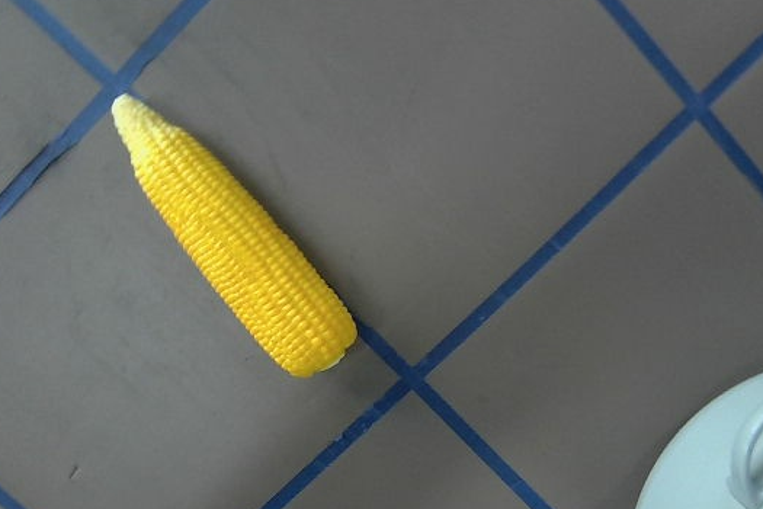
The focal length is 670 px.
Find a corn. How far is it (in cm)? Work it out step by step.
Pixel: (250, 262)
Edge pixels: (116, 99), (333, 363)
Size in pixels = √((333 - 116)² + (363 - 99)²) = 342 px
Physical size ≈ 18.3 cm
Distance from the camera = focal length × physical size / size in pixels = 670 × 18.3 / 342 = 35.9 cm
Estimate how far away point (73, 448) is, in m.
0.419
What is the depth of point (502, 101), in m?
0.395
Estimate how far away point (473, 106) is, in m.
0.395
